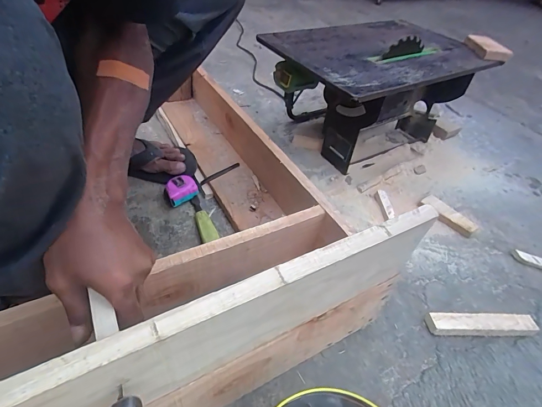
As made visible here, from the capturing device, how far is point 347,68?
24.62 inches

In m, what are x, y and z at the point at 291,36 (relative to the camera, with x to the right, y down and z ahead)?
(0.046, -0.370, 0.724)

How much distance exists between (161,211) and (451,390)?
0.546 meters

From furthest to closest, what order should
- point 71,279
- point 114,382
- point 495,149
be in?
point 495,149 > point 71,279 > point 114,382

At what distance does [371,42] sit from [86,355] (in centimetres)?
81.2

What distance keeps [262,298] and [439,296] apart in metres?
0.422

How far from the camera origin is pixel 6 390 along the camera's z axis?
197mm

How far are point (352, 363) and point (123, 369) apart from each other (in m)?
0.336

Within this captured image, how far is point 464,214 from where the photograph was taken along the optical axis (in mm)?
699

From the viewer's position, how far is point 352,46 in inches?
28.16

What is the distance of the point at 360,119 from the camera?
0.665 metres

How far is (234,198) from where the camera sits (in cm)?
64.4

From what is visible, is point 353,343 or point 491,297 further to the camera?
point 491,297

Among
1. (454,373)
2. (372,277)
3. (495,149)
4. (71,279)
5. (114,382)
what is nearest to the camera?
(114,382)

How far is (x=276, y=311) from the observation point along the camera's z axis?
0.304 metres

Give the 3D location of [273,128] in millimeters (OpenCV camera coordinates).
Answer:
(7, -204, 885)

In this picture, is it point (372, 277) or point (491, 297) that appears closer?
point (372, 277)

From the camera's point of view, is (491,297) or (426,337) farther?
(491,297)

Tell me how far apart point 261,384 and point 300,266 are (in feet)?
0.739

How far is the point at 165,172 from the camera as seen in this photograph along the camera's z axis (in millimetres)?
675

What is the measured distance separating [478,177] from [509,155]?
0.625 feet

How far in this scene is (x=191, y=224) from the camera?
2.007ft

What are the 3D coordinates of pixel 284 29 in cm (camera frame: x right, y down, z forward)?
(6.5, -83.1, 155.9)
